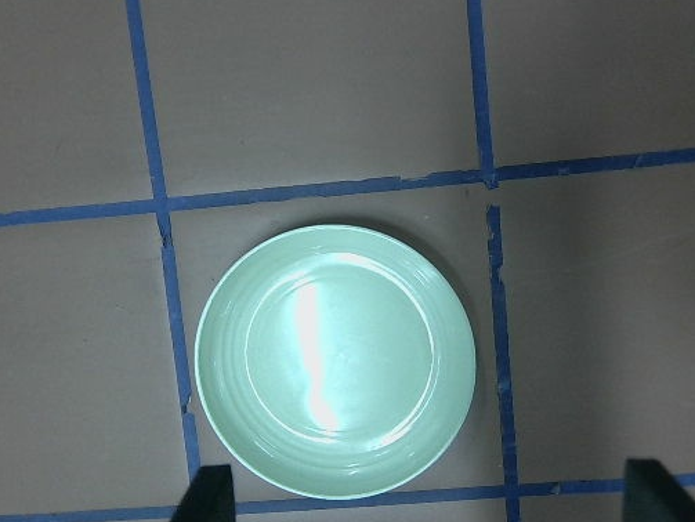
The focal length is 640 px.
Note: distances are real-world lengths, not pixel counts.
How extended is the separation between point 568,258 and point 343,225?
6.56 inches

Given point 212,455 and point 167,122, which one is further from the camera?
point 212,455

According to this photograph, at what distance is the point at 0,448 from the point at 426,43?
457 mm

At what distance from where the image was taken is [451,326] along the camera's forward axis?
1.544 ft

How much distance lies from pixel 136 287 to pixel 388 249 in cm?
19.6

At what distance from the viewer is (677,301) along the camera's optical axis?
0.459m

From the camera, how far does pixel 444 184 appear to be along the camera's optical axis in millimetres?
463

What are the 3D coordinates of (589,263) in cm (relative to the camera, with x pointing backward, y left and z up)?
(-46.1, -17.7, -0.2)

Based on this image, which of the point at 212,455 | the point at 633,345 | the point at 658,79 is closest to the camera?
the point at 658,79

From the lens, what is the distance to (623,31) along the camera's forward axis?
1.428 feet

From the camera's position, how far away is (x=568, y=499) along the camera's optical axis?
0.489 meters

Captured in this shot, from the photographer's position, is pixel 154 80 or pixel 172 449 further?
pixel 172 449

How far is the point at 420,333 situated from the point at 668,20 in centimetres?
28.3

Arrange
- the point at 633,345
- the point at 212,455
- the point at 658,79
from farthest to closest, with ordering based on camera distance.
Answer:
1. the point at 212,455
2. the point at 633,345
3. the point at 658,79

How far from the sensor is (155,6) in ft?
1.519

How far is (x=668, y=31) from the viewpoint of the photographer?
1.419ft

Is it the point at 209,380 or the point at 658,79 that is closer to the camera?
the point at 658,79

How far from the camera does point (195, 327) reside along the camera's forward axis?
0.496 m

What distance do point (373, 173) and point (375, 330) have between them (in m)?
0.117

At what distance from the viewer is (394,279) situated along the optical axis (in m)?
0.472

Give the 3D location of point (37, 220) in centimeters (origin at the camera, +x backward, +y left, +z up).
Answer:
(-49.5, 23.5, 3.1)

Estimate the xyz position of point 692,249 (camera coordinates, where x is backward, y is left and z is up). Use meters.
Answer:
(-0.453, -0.251, 0.008)

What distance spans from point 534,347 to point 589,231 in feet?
0.312
